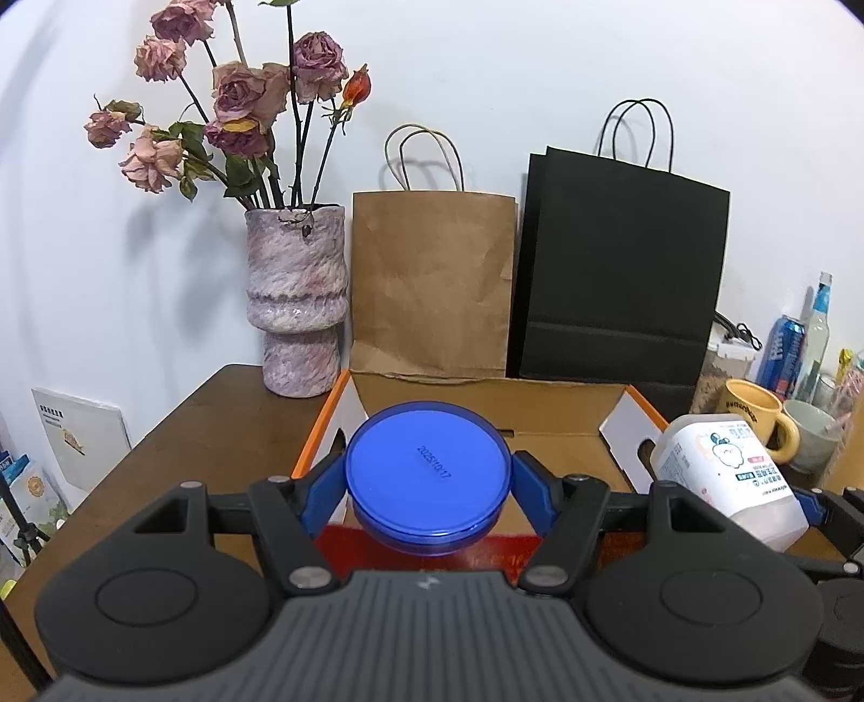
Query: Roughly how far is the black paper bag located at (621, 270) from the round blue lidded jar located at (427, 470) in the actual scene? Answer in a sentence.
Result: From the black paper bag located at (621, 270) to the round blue lidded jar it is 384 mm.
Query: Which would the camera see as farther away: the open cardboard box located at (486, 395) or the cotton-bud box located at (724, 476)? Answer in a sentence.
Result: Checking the open cardboard box located at (486, 395) against the cotton-bud box located at (724, 476), the farther from the camera turns out to be the open cardboard box.
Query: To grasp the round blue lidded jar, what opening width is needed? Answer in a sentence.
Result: In reality, the round blue lidded jar is 61 mm wide.
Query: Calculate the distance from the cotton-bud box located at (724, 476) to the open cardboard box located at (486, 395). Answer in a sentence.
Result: The 3D distance between the cotton-bud box located at (724, 476) and the open cardboard box located at (486, 395) comes to 312 mm.
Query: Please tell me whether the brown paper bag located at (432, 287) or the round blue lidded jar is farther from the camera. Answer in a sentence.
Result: Of the brown paper bag located at (432, 287) and the round blue lidded jar, the one sitting further away is the brown paper bag.
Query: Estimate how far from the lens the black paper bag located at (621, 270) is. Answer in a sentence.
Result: The estimated depth of the black paper bag located at (621, 270) from the camera is 423 mm.
